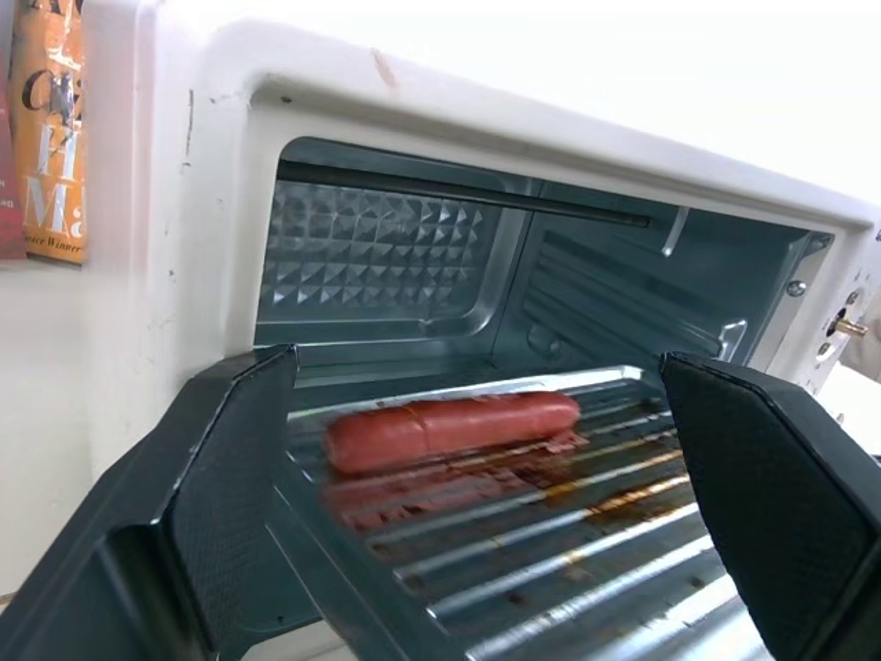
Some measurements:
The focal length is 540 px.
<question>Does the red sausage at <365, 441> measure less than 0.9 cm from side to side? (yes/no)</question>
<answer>no</answer>
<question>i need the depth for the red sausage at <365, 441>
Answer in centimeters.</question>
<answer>approximately 19.7 cm</answer>
